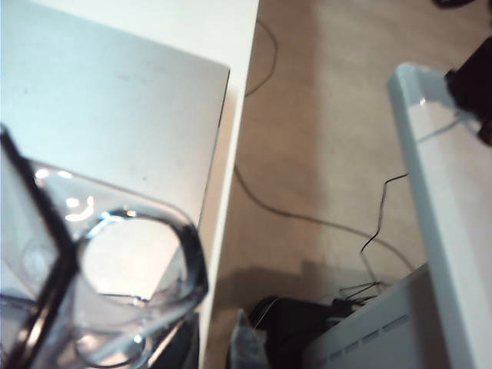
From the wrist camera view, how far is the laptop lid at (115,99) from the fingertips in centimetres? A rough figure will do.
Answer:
17 cm
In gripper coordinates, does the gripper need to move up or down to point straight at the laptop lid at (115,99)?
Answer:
up
